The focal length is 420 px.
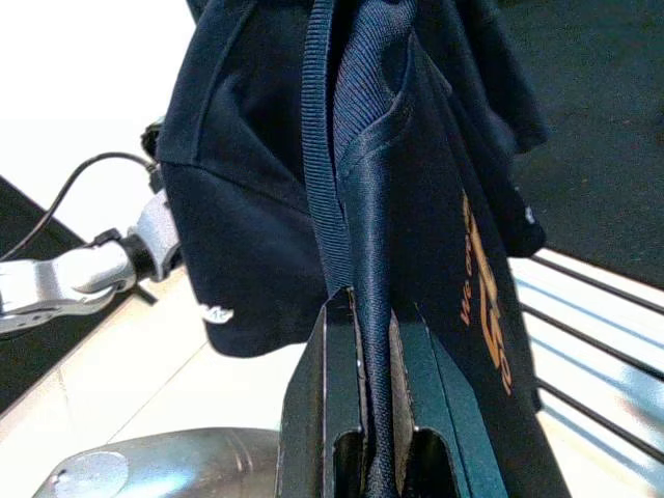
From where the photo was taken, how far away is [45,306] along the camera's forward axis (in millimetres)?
356

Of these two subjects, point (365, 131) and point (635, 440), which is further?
point (635, 440)

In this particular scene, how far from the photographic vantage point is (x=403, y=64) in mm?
113

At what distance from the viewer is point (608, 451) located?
0.680m

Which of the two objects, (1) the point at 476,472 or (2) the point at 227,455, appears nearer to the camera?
(1) the point at 476,472

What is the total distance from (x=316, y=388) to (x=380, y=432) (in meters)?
0.016

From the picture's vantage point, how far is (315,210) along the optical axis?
11.0 cm

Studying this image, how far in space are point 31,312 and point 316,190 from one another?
35.8cm

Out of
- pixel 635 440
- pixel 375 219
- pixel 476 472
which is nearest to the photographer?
pixel 476 472

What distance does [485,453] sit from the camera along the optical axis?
0.207 ft

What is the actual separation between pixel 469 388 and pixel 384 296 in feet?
0.081

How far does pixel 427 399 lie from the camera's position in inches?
2.71

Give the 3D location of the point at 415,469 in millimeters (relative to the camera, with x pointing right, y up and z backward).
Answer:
(14, -37, -68)

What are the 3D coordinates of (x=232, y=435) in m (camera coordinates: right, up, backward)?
(-0.096, -0.192, -0.414)

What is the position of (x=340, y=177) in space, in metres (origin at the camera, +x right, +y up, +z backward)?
(0.003, 0.016, -0.104)

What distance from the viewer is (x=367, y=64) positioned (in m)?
0.109

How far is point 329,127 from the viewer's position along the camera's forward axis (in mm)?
108

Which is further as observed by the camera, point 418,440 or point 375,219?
point 375,219

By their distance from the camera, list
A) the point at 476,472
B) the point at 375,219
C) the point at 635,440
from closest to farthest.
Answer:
the point at 476,472 < the point at 375,219 < the point at 635,440

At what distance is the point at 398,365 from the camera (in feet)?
0.250

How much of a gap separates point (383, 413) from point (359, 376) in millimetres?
11

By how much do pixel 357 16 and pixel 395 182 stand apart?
0.154ft

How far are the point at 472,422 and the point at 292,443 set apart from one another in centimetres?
2.9
